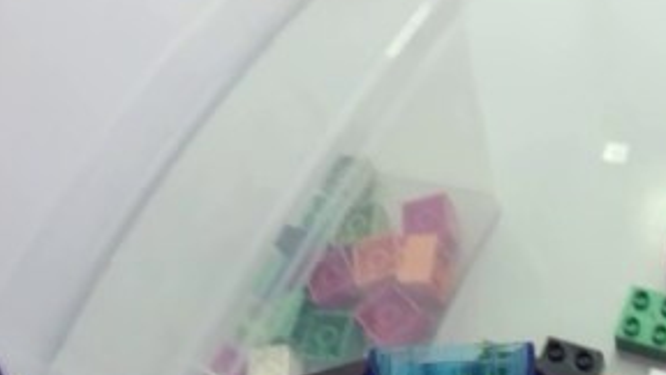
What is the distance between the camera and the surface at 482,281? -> around 31 cm
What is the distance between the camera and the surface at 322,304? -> around 23 cm
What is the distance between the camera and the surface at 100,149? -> around 30 cm
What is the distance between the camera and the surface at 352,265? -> around 24 cm
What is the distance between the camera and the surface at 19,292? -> around 26 cm
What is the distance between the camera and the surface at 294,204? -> around 18 cm
